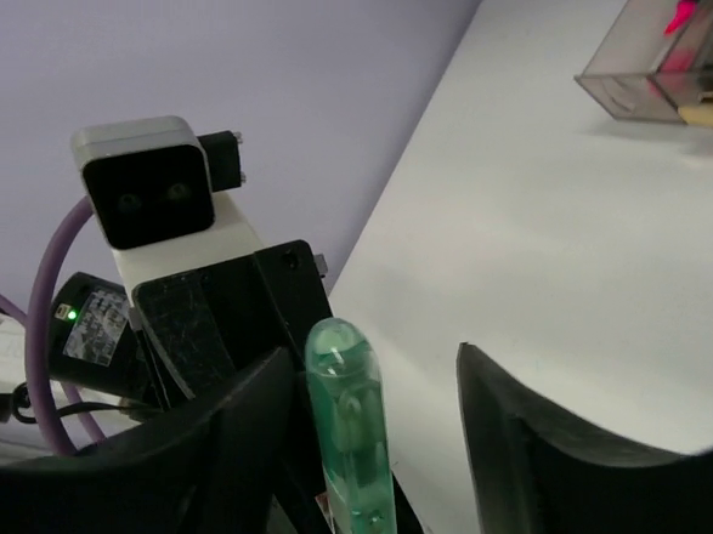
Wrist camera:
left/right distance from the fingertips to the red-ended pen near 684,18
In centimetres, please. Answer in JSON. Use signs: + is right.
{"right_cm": 26}
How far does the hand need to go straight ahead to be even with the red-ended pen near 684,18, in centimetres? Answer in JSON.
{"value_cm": 36}
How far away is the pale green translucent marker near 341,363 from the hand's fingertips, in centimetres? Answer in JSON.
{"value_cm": 6}
